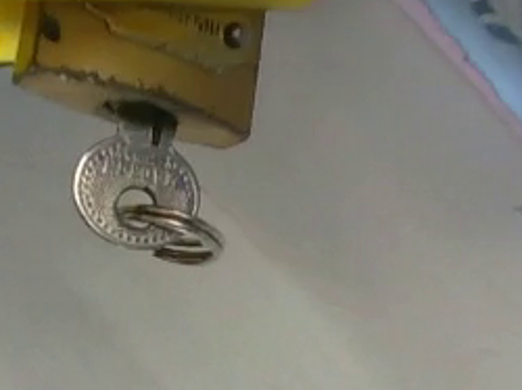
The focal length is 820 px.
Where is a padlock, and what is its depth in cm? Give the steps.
Location: (147, 71)
Opposite edges: (22, 50), (256, 82)
Size in pixels = √((256 - 22)² + (82 - 50)²) = 236 px
True size ≈ 3.0 cm
Depth = focal length × true size / size in pixels = 820 × 3.0 / 236 = 10.4 cm
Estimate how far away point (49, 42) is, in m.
0.095
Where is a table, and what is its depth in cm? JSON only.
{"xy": [299, 370], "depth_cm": 13.2}
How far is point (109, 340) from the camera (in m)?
0.137
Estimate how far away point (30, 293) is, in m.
0.142
